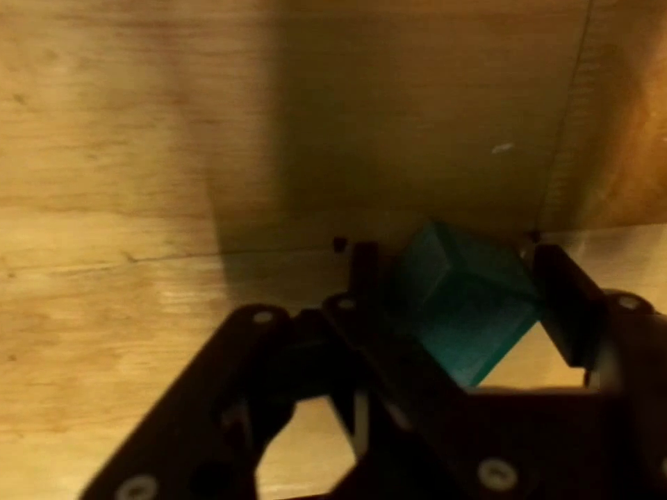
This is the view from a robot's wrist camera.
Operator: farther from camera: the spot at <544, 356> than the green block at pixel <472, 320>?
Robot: yes
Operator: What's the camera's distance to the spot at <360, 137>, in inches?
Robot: 5.5 in
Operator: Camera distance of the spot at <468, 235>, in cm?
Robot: 15.5 cm
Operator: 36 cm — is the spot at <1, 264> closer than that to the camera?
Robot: yes
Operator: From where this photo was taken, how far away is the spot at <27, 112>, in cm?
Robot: 12.9 cm
